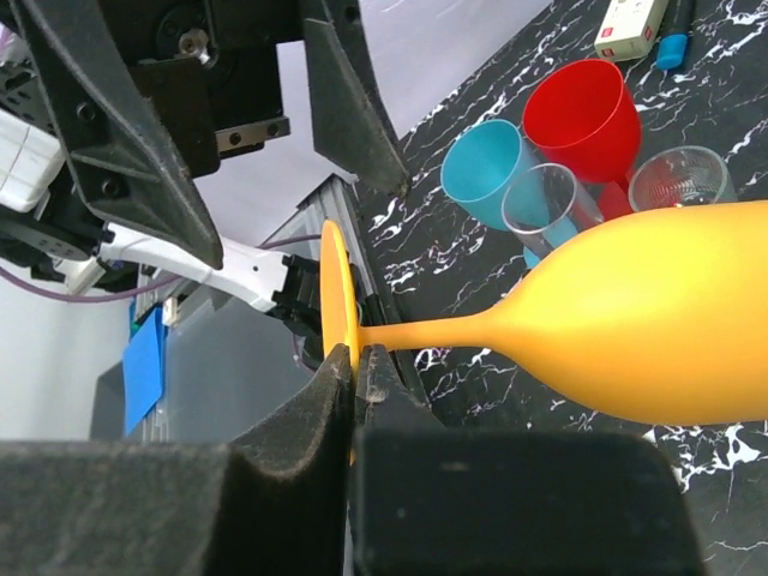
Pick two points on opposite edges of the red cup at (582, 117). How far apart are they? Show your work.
Real span ≈ 9.5 cm
Edge pixels: (528, 100), (639, 135)
Span in the image = sqrt((639 - 528)^2 + (135 - 100)^2) = 116 px
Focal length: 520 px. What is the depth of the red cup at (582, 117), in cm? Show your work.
Distance = focal length * real span / span in the image = 520 * 9.5 / 116 = 42.6 cm
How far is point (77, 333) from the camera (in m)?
2.552
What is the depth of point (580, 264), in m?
0.169
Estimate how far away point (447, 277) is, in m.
0.654
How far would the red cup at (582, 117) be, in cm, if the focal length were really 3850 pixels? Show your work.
Distance = focal length * real span / span in the image = 3850 * 9.5 / 116 = 315.3 cm
